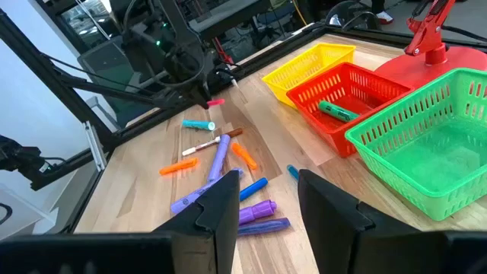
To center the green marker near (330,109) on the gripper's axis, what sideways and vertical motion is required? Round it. You'd move 12 centimetres right and 4 centimetres down.
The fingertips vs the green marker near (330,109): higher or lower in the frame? In the frame, the fingertips appear lower than the green marker near (330,109).
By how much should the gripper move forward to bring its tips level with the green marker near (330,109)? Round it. It's 28 centimetres.
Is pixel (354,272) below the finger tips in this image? Yes.
